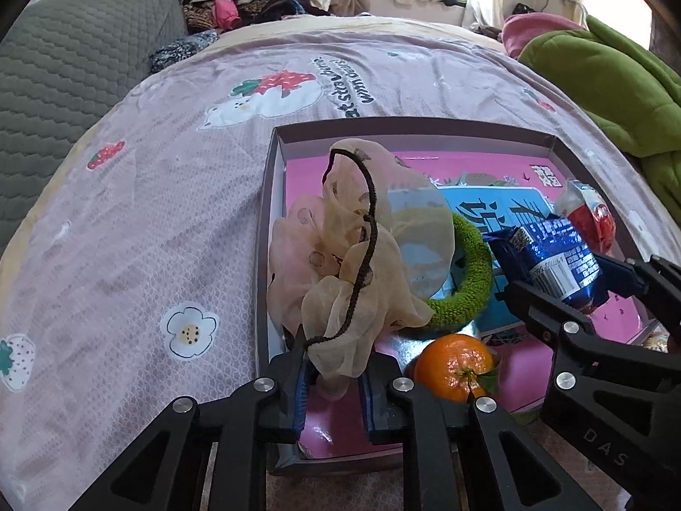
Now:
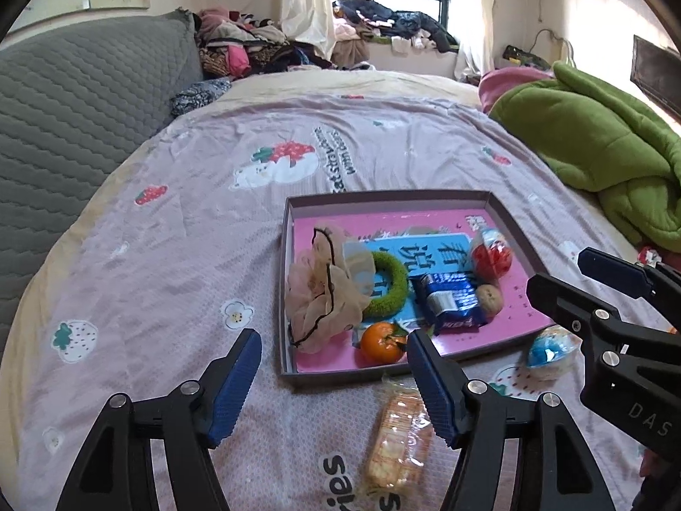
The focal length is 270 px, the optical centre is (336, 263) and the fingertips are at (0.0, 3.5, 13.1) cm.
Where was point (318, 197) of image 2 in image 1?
[323, 124]
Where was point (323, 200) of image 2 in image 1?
[330, 130]
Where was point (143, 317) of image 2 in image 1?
[74, 332]
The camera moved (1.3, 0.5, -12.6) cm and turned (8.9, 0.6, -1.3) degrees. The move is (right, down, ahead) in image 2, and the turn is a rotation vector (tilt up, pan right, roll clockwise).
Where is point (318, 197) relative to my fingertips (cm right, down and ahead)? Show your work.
Match in image 1: (323, 124)
Lens distortion: too large to triangulate
Estimated depth: about 33.7 cm
Right of the camera: about -2.3 cm
Down from the camera: about -8.4 cm
From the fingertips = (right, down, depth) - fingertips = (-2.3, -8.4, 33.7) - (0.0, 3.5, 13.1) = (-2.3, -11.9, 20.6) cm
If I closed now, would that point be between the fingertips? no
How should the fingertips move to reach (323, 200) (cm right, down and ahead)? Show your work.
Match in image 1: (330, 130)
Lens distortion: too large to triangulate
Estimated depth: about 34.1 cm
Right of the camera: about -1.8 cm
Down from the camera: about -8.1 cm
From the fingertips = (right, down, depth) - fingertips = (-1.8, -8.1, 34.1) - (0.0, 3.5, 13.1) = (-1.8, -11.6, 21.0) cm
If I closed now, would that point be between the fingertips? no
